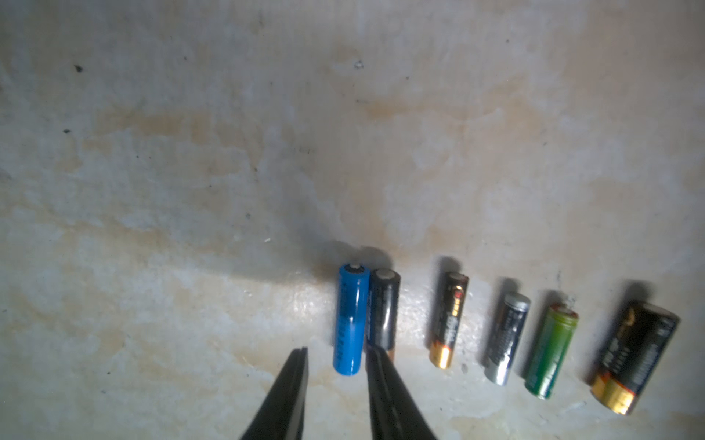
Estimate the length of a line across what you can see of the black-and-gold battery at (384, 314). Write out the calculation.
True size: about 1.2 cm
Opposite edges: (369, 313), (396, 315)
Size in the image = sqrt((396 - 369)^2 + (315 - 313)^2) = 27 px
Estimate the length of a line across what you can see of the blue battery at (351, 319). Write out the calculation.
True size: about 1.3 cm
Opposite edges: (337, 319), (365, 320)
Size in the image = sqrt((365 - 337)^2 + (320 - 319)^2) = 28 px
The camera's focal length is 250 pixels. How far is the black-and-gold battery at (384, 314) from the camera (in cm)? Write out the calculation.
Distance from the camera = focal length * true size / size in the image = 250 * 1.2 / 27 = 11.1 cm
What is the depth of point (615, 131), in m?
0.099
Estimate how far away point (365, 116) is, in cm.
10.3
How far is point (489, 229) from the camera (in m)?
0.110
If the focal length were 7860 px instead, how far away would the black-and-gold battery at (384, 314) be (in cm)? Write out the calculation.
Distance from the camera = focal length * true size / size in the image = 7860 * 1.2 / 27 = 349.3 cm
